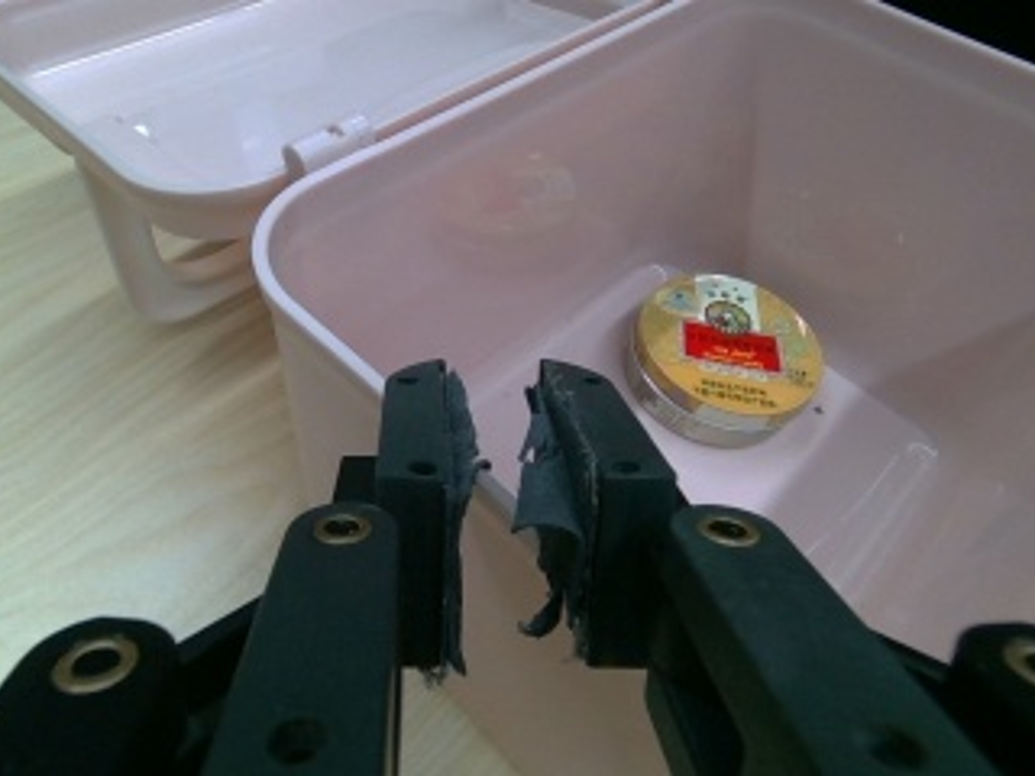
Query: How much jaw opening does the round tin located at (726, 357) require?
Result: Approximately 6.8 centimetres
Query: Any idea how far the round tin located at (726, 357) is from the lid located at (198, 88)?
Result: Approximately 21.2 centimetres
